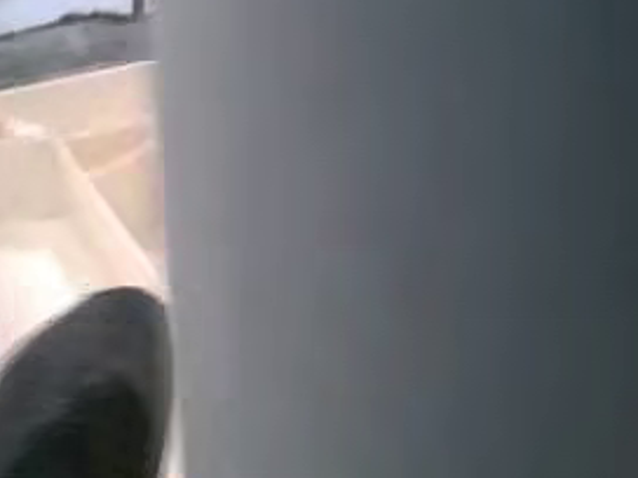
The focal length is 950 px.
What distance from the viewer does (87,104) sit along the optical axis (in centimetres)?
41.1

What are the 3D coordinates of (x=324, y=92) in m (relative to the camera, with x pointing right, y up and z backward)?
(0.000, 0.007, -0.046)

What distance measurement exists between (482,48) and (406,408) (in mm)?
19

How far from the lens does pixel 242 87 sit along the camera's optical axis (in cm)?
5.1

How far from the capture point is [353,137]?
0.04m

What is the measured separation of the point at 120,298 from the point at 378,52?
0.176 feet

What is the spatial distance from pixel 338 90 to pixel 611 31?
0.043ft

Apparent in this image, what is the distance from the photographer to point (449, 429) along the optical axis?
4.7cm

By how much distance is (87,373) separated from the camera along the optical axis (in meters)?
0.07

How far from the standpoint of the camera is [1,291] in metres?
0.34

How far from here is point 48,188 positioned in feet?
1.26

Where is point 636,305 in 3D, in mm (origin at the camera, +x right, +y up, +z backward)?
(14, -3, -42)

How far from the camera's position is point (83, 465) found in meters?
0.07

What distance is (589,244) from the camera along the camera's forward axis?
4.1 centimetres

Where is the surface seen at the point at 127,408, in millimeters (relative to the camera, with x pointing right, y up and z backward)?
(-14, -13, -72)
